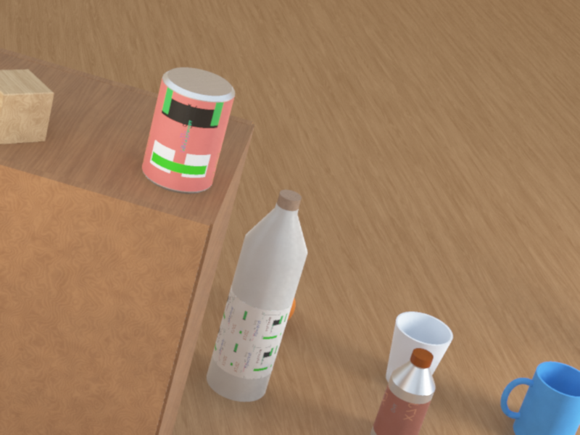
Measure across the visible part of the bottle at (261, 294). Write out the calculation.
Actual size: about 8.5 cm
Edges: (231, 286), (291, 303)
Apparent size = sqrt((291 - 231)^2 + (303 - 286)^2) = 62 px
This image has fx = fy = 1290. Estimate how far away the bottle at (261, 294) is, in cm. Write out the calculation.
Depth = focal length * actual size / apparent size = 1290 * 8.5 / 62 = 176.9 cm
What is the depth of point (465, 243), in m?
2.462
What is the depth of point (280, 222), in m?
1.719
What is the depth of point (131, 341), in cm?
132.9
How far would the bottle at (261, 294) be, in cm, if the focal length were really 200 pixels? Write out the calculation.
Depth = focal length * actual size / apparent size = 200 * 8.5 / 62 = 27.4 cm
